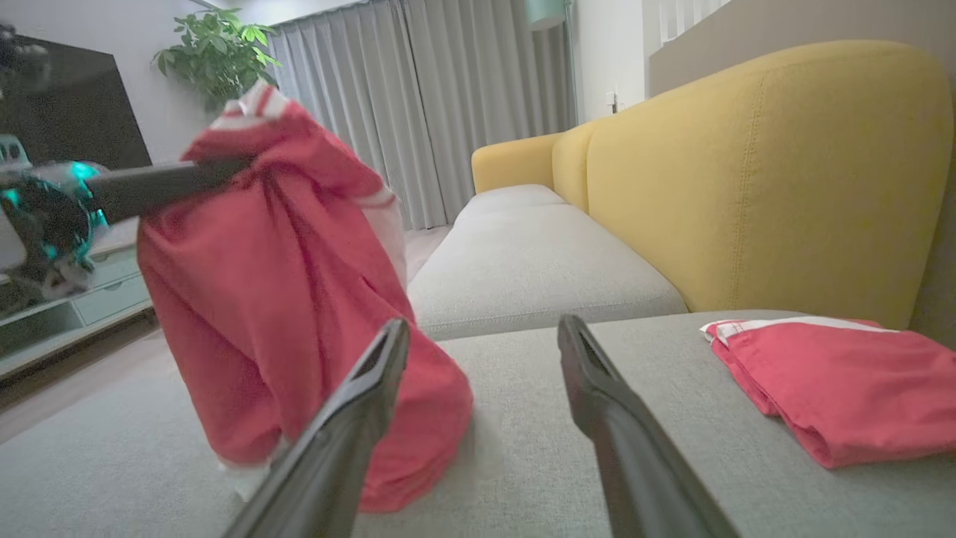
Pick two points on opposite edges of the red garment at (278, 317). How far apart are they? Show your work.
True size ~ 12.9 cm
Edges: (175, 358), (394, 271)
Size in pixels = sqrt((394 - 175)**2 + (358 - 271)**2) = 236 px
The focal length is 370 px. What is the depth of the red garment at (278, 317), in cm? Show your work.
Depth = focal length * true size / size in pixels = 370 * 12.9 / 236 = 20.2 cm
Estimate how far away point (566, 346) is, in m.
0.098
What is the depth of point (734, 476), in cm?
22.9
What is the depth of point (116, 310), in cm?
177.3
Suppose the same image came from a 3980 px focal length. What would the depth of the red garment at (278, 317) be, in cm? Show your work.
Depth = focal length * true size / size in pixels = 3980 * 12.9 / 236 = 217.6 cm
